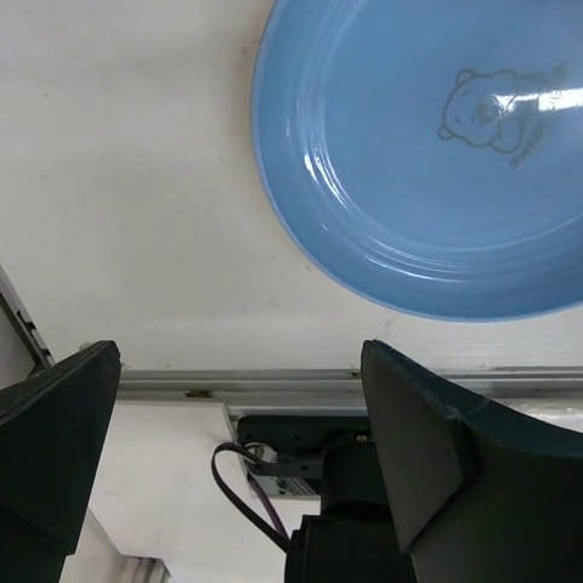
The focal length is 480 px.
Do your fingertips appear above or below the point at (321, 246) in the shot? below
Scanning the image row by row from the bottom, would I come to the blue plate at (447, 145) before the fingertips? no
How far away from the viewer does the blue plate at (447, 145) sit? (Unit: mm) 219 mm
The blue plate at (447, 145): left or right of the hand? right
